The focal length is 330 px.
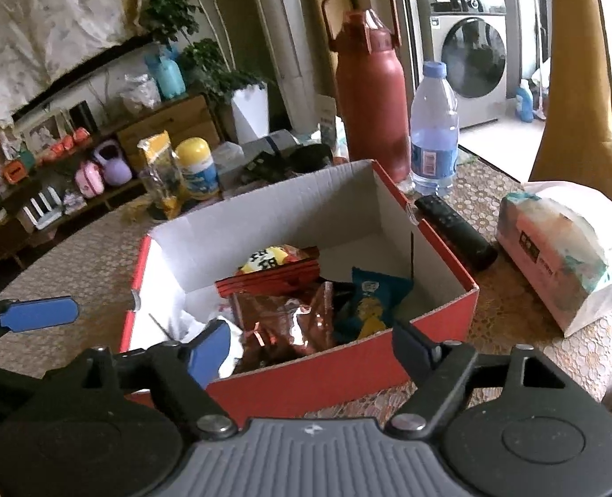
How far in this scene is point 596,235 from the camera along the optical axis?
0.22 metres

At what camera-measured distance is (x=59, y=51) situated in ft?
3.78

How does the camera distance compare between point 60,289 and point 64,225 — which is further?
point 64,225

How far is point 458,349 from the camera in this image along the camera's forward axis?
0.09 metres

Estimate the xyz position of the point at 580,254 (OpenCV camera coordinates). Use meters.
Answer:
(0.248, 0.006, 0.225)

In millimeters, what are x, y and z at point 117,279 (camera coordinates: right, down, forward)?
(-307, 51, 478)

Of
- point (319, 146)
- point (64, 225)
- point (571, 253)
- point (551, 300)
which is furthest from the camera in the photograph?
point (64, 225)

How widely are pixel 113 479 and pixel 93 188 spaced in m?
1.93

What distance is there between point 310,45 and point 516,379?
168.7cm

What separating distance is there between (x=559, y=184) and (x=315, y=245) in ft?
0.96

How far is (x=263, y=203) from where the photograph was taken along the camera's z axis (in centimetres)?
36.5

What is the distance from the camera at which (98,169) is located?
153.9cm

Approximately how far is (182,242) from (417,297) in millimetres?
267

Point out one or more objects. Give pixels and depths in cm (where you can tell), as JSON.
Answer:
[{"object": "water bottle", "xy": [433, 129]}, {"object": "tissue pack", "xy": [563, 252], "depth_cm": 23.6}, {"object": "maroon flask", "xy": [371, 98], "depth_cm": 41.0}, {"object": "box", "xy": [342, 376], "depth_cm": 22.5}, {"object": "black remote", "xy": [453, 233], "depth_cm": 36.9}, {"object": "brown foil packet", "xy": [289, 323], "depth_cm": 26.2}]

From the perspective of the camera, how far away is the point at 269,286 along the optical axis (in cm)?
32.1

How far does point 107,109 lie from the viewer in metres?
1.60

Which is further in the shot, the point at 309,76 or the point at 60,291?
the point at 309,76

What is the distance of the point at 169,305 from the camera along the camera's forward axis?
1.143 feet
